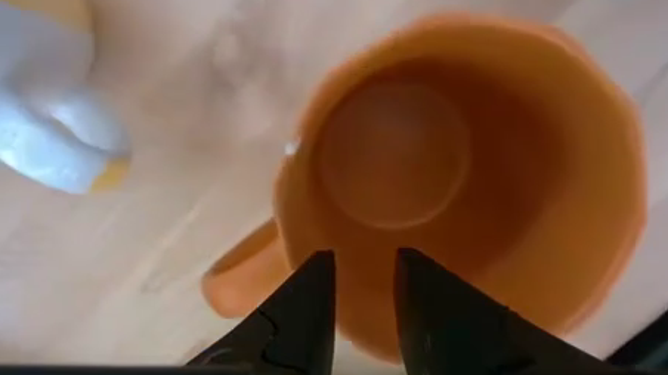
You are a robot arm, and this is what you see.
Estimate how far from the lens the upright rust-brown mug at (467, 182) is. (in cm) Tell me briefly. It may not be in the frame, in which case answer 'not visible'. Close to 18.6 centimeters.
